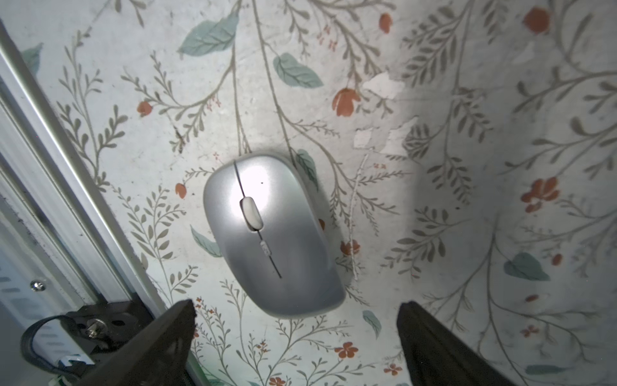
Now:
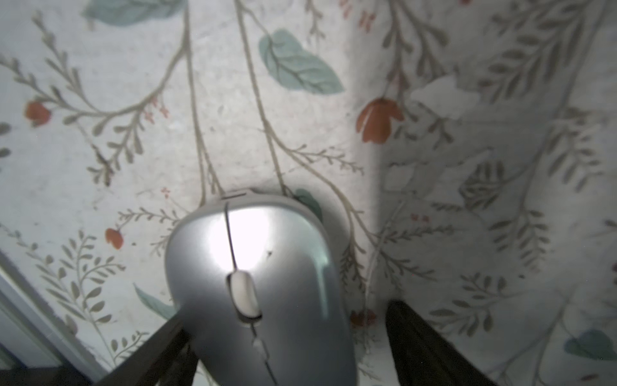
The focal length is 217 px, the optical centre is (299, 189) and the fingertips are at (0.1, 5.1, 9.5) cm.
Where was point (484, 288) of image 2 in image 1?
[433, 219]
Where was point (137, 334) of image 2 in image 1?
[189, 268]
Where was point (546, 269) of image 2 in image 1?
[474, 201]
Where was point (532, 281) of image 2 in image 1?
[466, 212]
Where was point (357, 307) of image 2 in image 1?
[345, 239]
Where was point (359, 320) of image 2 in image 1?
[347, 249]
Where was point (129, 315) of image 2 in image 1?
[185, 252]
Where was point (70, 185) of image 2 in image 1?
[157, 153]
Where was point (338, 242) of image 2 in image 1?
[327, 186]
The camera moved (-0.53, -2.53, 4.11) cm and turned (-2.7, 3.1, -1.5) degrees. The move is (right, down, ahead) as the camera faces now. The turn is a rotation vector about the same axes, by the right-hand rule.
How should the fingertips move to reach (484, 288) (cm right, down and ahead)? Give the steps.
Same point in image 1: (433, 219)
Lens distortion: small
With the camera's turn undone = (433, 219) rotated by (2.7, -3.1, 1.5) degrees = (416, 211)
Disparity in y = 211 - 288 = -77 px
Pixels from centre = 211 - 189 = 22 px
Depth = (focal length * move down - pixels from centre * move ahead) / disparity = (217 * (-2.53) - 22 * 4.11) / (-77) = (-549.01 - 90.42) / (-77) = -639.43 / (-77) = 8.3 cm
Right of the camera ~ 7.1 cm
Down from the camera ~ 3.6 cm
Offset = (right, down, depth) - fingertips = (7.1, 3.6, 8.3) - (0.1, 5.1, 9.5) = (7.0, -1.5, -1.2) cm
Between the fingers? no
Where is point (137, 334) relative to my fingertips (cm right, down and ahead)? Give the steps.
Same point in image 1: (189, 268)
Lens distortion: small
With the camera's turn undone = (189, 268) rotated by (2.7, -3.1, 1.5) degrees = (174, 256)
Disparity in y = 256 - 334 = -78 px
Pixels from centre = 256 - 189 = 67 px
Depth = (focal length * move down - pixels from centre * move ahead) / disparity = (217 * (-2.53) - 67 * 4.11) / (-78) = (-549.01 - 275.37) / (-78) = -824.38 / (-78) = 10.6 cm
Right of the camera ~ -7.9 cm
Down from the camera ~ 6.6 cm
Offset = (right, down, depth) - fingertips = (-7.9, 6.6, 10.6) - (0.1, 5.1, 9.5) = (-8.0, 1.5, 1.1) cm
Between the fingers? no
